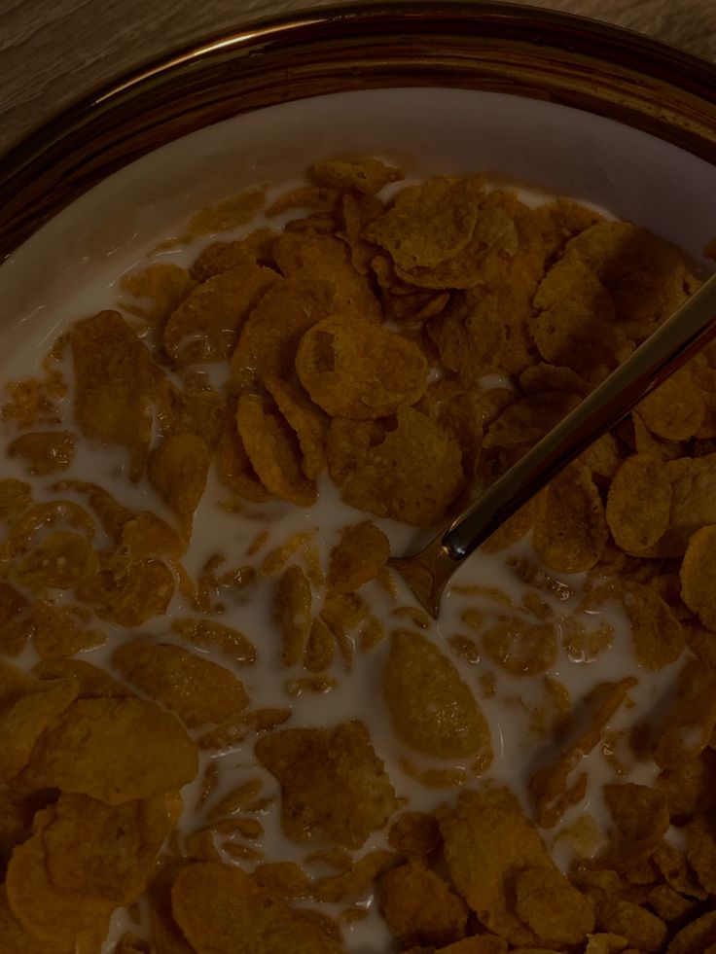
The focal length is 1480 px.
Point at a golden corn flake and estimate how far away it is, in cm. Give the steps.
Location: (114, 752)
Edge pixels: (32, 754), (196, 748)
Span in pixels = √((196 - 32)² + (754 - 748)²) = 164 px
True span ≈ 2.8 cm
Depth = focal length × true span / span in pixels = 1480 × 2.8 / 164 = 25.3 cm
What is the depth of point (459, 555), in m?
0.26
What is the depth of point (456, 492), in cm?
26.9
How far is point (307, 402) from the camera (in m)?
0.27
